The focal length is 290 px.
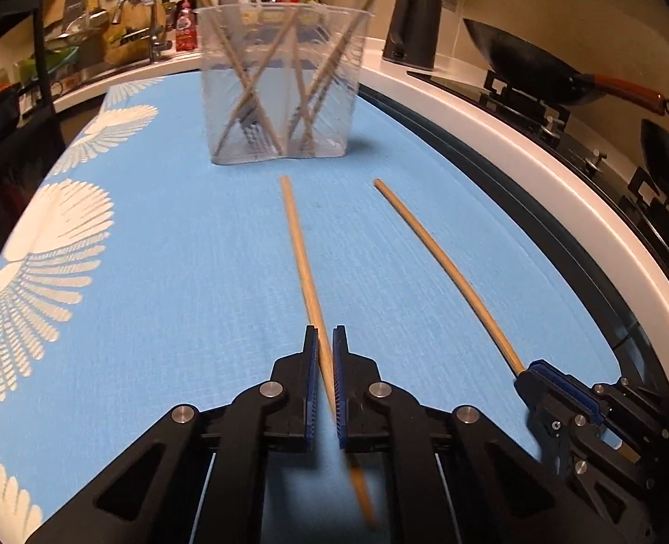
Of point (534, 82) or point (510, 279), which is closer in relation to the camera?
point (510, 279)

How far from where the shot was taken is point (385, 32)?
0.773 meters

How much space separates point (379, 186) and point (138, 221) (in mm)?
203

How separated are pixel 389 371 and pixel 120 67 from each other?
145.3 centimetres

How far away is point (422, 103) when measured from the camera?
1.167ft

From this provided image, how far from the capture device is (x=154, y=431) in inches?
2.19

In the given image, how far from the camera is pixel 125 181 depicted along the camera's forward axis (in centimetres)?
21.3

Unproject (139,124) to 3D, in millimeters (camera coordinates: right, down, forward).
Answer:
(-291, -218, 308)

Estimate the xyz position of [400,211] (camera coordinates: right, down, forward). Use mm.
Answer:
(53, -48, 219)

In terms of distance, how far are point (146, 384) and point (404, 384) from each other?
0.127 metres

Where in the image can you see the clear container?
(282, 83)

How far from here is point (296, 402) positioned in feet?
0.260

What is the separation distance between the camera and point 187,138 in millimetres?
278

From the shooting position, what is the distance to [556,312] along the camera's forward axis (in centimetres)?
16.9

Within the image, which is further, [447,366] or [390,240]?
[390,240]

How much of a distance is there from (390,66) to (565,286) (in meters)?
0.620

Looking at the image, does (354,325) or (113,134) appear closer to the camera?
(354,325)

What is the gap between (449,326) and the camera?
0.504ft
